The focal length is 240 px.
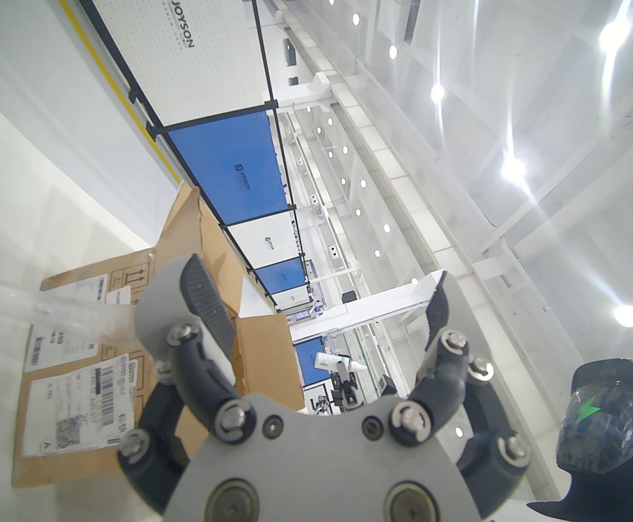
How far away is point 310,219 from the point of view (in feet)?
23.629

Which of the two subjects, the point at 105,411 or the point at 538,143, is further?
the point at 538,143

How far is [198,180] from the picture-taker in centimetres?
265.0

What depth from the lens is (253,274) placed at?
4.580 meters

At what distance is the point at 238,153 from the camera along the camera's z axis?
2.490 m

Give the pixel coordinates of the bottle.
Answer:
(327, 362)

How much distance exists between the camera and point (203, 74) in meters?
1.836

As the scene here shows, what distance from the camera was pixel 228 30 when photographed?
163.5 cm

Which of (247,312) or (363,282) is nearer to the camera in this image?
(247,312)

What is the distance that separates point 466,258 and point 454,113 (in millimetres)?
2898

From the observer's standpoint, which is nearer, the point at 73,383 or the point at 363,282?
the point at 73,383

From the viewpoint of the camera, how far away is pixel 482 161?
424.6 centimetres

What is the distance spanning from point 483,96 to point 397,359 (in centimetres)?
619.5

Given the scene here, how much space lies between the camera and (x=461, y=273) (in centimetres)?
497.9

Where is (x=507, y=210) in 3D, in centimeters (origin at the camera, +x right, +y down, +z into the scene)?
(328.5, -89.6, 410.0)

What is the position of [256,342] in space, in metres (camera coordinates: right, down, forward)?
(-0.155, 0.192, 0.551)

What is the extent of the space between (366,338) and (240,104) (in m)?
6.684

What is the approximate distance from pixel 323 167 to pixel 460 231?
192.81 inches
